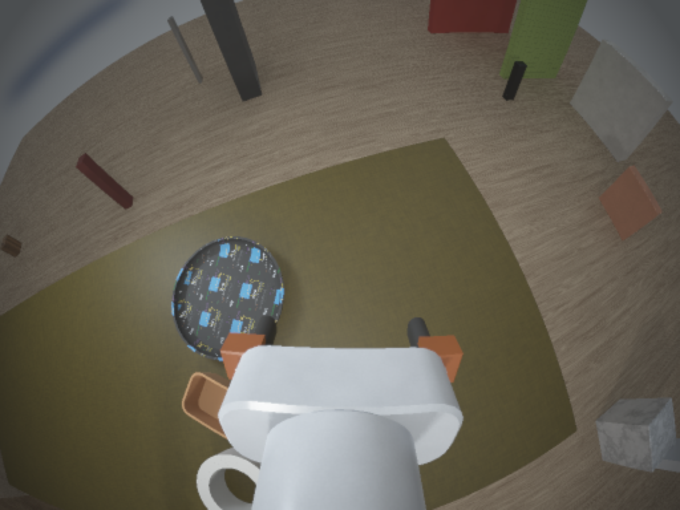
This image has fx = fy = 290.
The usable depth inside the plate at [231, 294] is 1.6 cm.
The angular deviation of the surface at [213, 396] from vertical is 90°.
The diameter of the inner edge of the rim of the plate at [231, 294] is 18.3 cm.
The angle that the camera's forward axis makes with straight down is 23°.
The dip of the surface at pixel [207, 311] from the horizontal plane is 0°.
